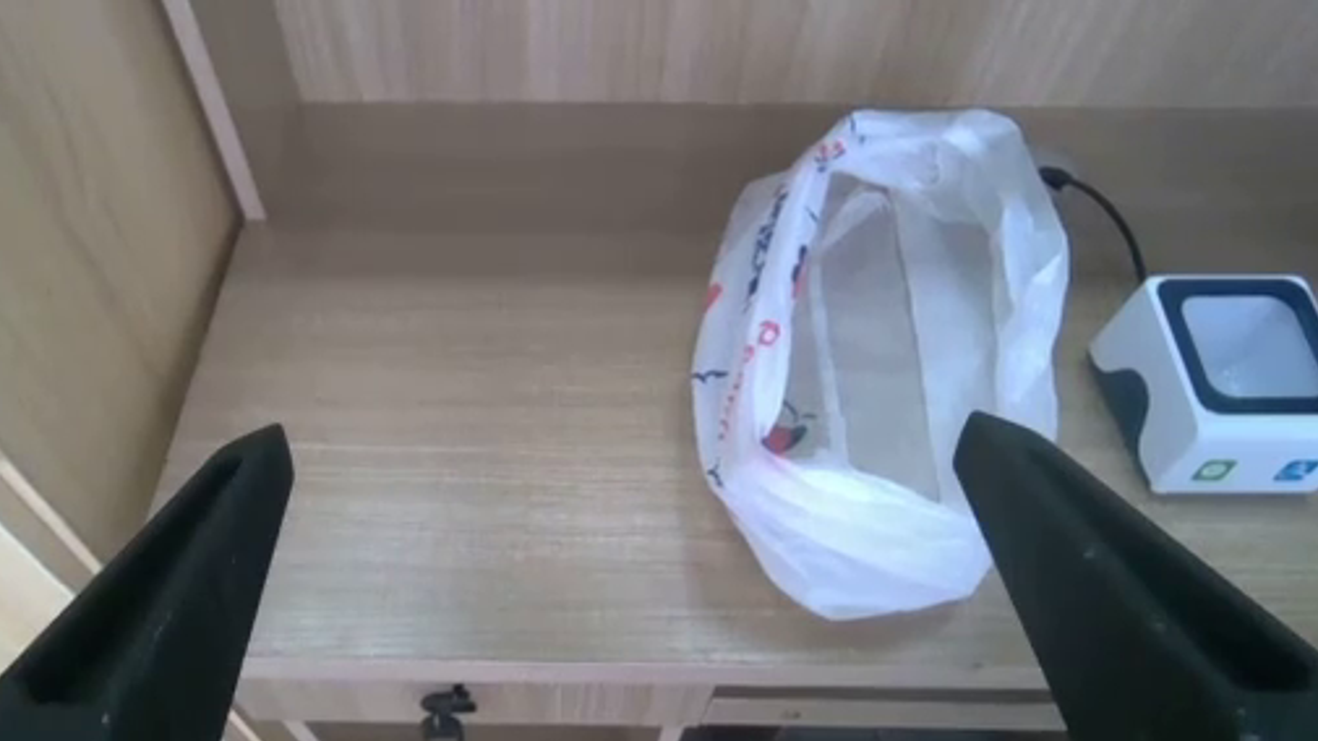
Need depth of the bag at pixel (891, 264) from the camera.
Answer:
57.8 centimeters, roughly.
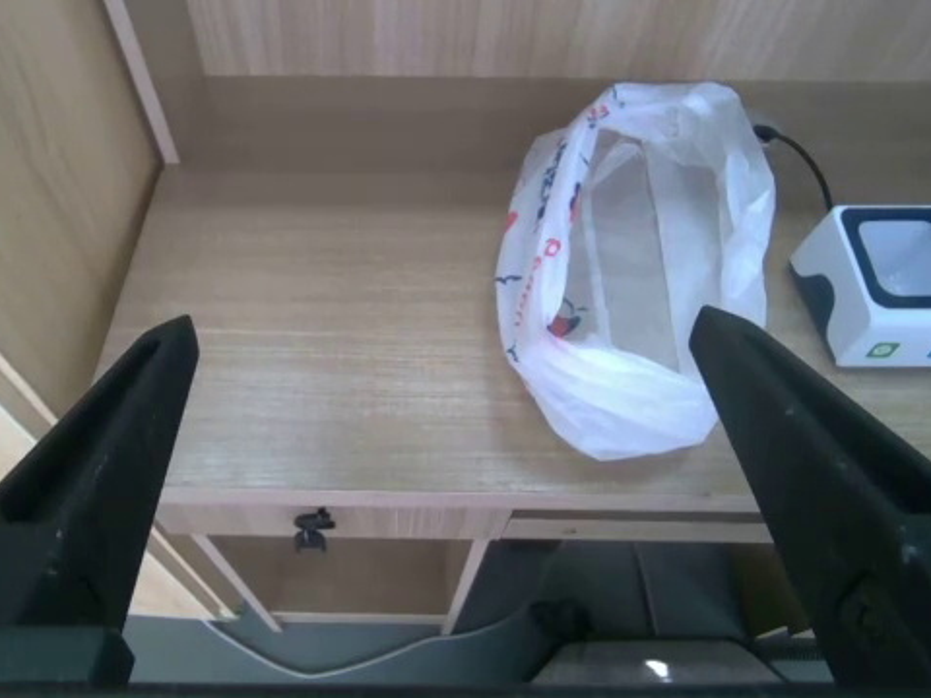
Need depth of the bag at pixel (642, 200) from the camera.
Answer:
57.7 centimeters, roughly.
